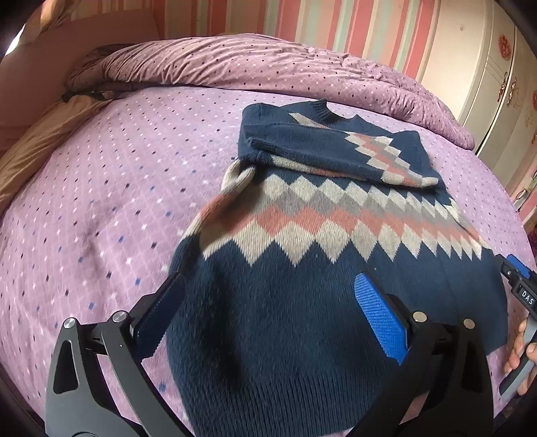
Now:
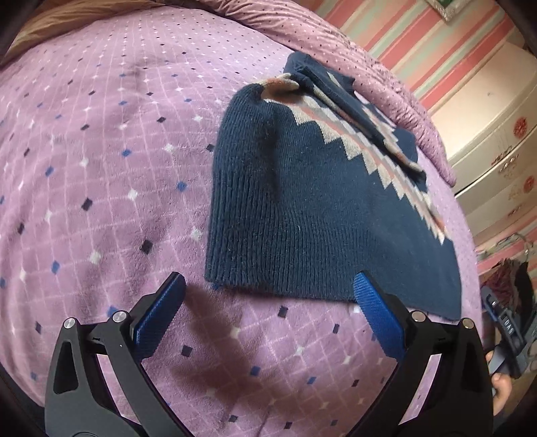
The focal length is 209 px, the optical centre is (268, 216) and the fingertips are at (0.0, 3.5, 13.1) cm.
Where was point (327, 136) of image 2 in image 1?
[295, 255]
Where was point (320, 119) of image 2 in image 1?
[285, 223]
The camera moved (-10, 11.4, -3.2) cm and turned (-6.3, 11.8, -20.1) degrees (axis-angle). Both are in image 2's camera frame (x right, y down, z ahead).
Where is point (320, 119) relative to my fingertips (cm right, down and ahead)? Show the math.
Same point in image 1: (285, 223)
Lens distortion: too large to triangulate
Depth: about 26.4 cm
Right of the camera: about 7.2 cm
Down from the camera: about -13.4 cm
Offset = (right, down, depth) - fingertips = (7.2, -13.4, 26.4) - (0.0, 3.5, 13.1) = (7.2, -16.9, 13.3) cm
Between the fingers? no
